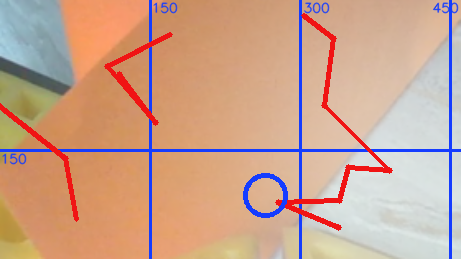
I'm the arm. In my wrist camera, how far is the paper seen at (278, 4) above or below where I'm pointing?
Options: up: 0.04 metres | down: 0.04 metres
up: 0.04 metres
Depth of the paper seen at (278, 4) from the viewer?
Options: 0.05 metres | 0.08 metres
0.08 metres
